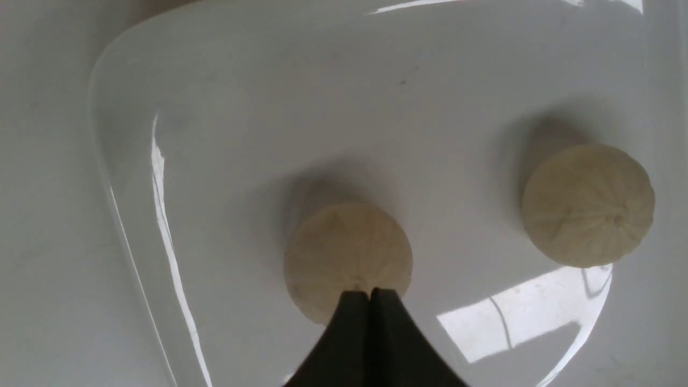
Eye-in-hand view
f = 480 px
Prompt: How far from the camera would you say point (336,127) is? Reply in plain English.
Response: Seen from the camera, point (336,127) lies at a depth of 0.208 m.

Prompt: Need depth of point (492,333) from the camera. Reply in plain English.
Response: The distance from the camera to point (492,333) comes out to 0.235 m.

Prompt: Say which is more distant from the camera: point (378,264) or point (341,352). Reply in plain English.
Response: Between point (378,264) and point (341,352), the greater distance from the camera belongs to point (378,264).

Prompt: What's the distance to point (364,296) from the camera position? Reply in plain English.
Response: In camera coordinates, point (364,296) has a depth of 0.111 m.

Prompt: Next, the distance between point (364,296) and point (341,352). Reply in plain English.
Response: The segment joining point (364,296) and point (341,352) has a length of 0.026 m.

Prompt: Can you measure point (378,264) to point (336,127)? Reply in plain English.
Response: Measured in 3D, the distance from point (378,264) to point (336,127) is 0.062 m.

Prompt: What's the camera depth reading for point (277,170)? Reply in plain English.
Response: From the lens, point (277,170) is about 0.208 m away.

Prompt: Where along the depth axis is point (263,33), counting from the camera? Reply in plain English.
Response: The depth of point (263,33) is 0.196 m.

